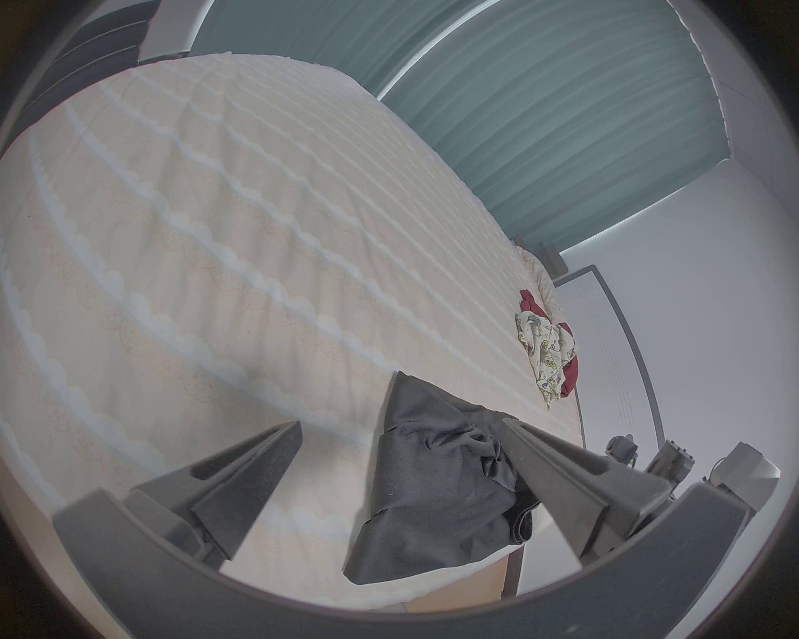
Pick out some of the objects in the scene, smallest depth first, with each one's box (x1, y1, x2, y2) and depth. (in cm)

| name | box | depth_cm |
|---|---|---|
| white patterned cloth | [516, 311, 576, 408] | 59.9 |
| red cloth | [520, 290, 578, 397] | 65.1 |

